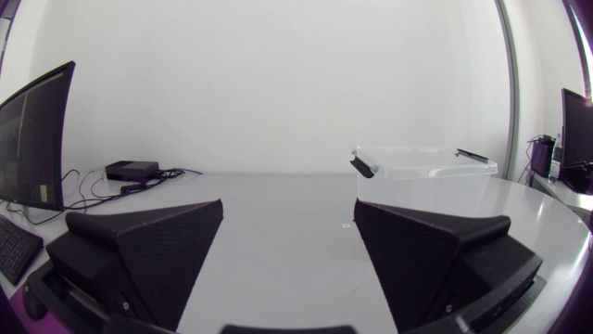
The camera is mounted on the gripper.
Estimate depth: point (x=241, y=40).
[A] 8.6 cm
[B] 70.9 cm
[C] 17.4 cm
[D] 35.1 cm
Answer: B
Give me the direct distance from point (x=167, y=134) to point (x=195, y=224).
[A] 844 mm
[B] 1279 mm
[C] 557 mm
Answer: A
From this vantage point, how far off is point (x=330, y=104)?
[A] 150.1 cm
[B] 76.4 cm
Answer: B
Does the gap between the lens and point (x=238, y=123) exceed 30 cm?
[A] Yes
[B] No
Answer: A
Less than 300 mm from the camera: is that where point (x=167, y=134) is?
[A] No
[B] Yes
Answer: A
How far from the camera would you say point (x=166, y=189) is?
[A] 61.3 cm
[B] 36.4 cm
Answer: A
